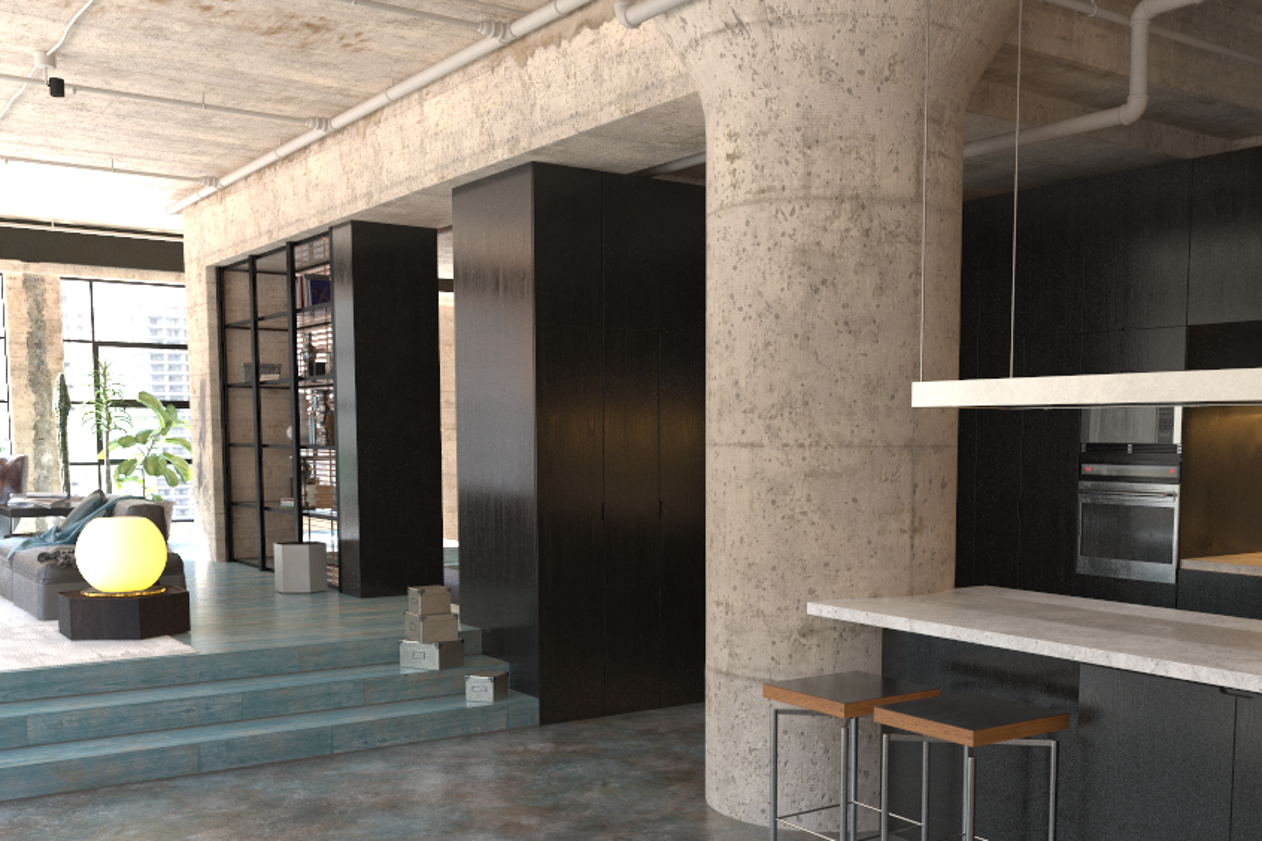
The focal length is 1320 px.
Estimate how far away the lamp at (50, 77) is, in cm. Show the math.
Endpoints: (40, 50), (56, 97)
True span ~ 27.4 cm
Apparent span = sqrt((56 - 40)**2 + (97 - 50)**2) = 50 px
Distance from the camera = focal length * true span / apparent span = 1320 * 27.4 / 50 = 723.4 cm
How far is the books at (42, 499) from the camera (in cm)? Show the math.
Endpoints: (7, 501), (70, 499)
True span ~ 48.0 cm
Apparent span = sqrt((70 - 7)**2 + (501 - 499)**2) = 63 px
Distance from the camera = focal length * true span / apparent span = 1320 * 48.0 / 63 = 1005.7 cm
